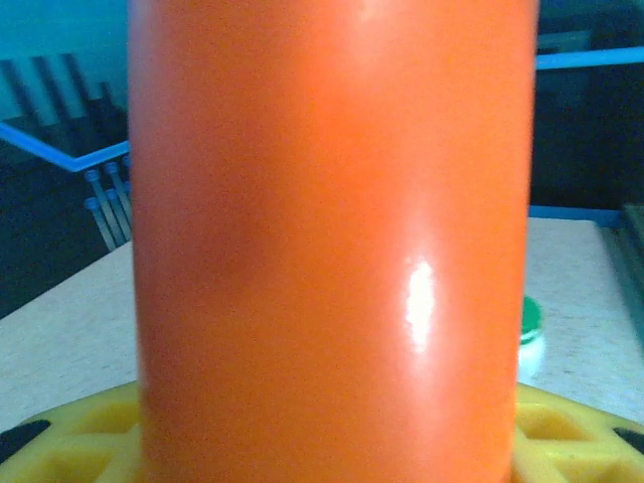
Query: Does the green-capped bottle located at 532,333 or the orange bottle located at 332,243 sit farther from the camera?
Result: Probably the green-capped bottle.
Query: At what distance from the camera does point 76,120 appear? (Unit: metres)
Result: Estimated at 0.574m.
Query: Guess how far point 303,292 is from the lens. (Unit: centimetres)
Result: I'd estimate 4.4cm.
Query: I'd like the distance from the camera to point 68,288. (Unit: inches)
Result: Close to 21.8in.
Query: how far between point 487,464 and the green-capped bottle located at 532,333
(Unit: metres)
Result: About 0.220m apart.
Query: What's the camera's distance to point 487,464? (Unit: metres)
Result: The camera is 0.049m from point 487,464.
